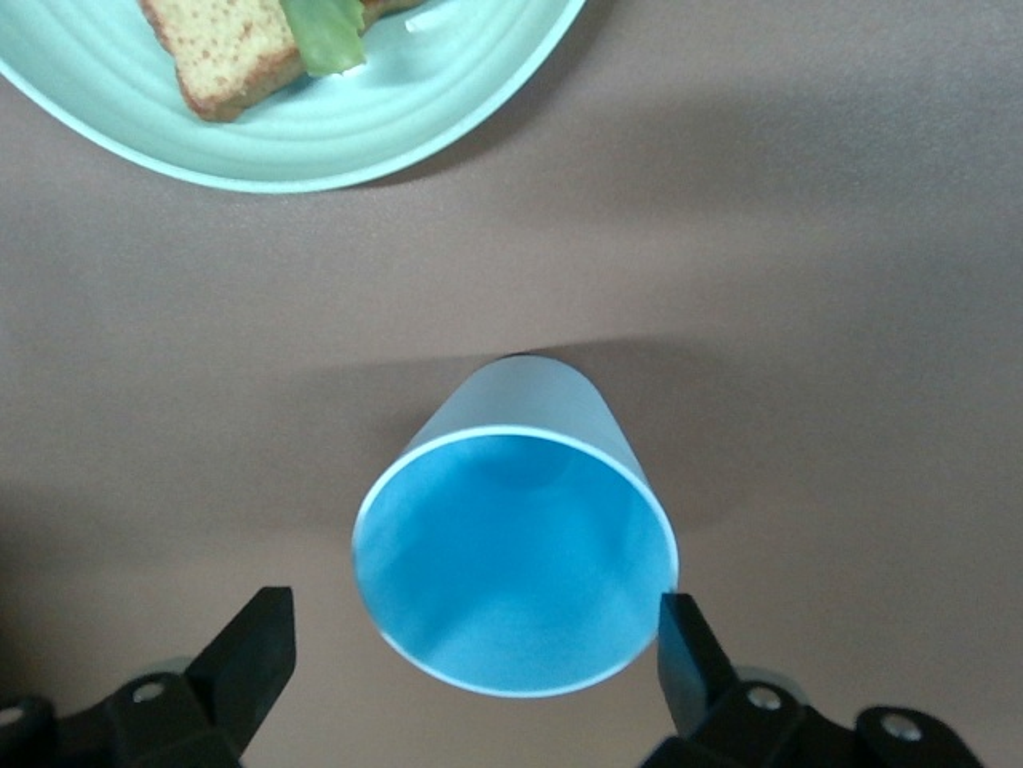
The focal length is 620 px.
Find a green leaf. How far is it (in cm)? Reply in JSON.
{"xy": [330, 29], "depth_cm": 14.8}
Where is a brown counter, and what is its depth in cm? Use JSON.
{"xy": [831, 258], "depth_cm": 19.5}
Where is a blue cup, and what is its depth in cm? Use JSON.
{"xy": [515, 541], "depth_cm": 20.9}
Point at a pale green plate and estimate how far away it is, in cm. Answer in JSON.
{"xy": [306, 143], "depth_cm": 18.0}
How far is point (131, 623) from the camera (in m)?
0.269
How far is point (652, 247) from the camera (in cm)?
19.8
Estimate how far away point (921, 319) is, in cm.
20.0
